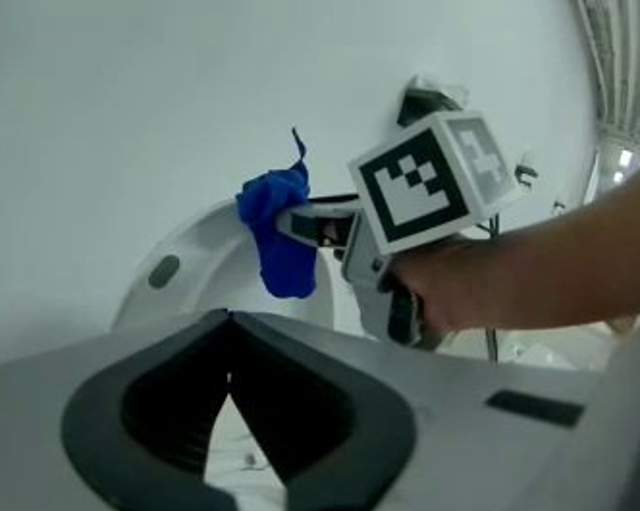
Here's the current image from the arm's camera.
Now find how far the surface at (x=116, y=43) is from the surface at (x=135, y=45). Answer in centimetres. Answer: about 3 centimetres
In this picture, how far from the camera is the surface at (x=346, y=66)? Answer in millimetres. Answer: about 558 millimetres
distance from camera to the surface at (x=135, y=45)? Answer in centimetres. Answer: about 31 centimetres
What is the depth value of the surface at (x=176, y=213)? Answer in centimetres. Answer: about 50 centimetres
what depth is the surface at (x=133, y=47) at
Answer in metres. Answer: about 0.31 metres
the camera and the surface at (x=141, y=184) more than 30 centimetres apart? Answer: yep
